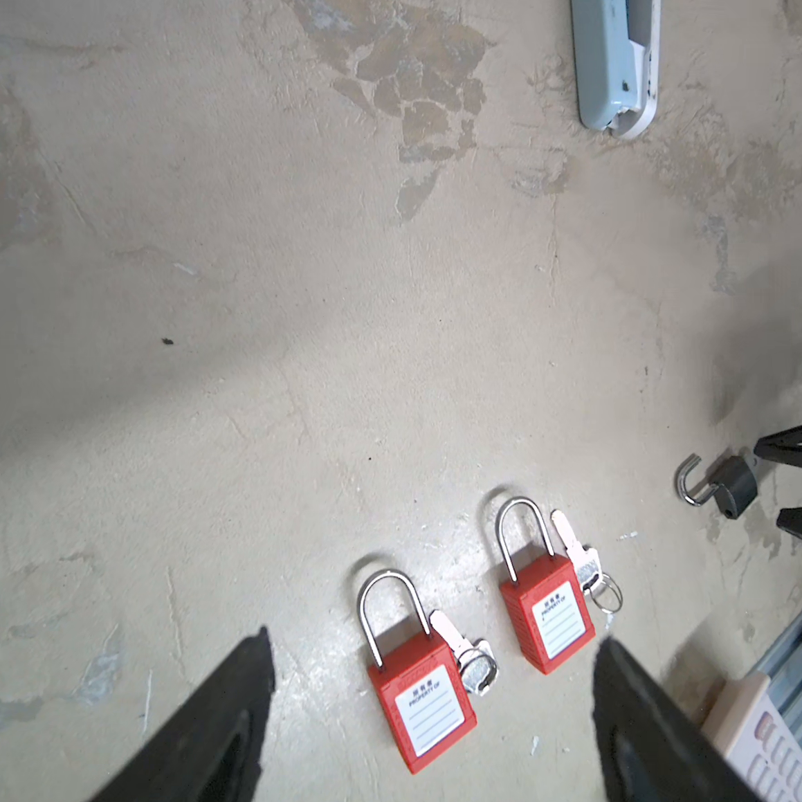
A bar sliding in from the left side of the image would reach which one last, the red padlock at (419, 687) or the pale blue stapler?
The pale blue stapler
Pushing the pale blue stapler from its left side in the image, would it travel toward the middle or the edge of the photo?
The edge
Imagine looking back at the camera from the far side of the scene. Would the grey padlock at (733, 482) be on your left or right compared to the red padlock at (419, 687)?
Left
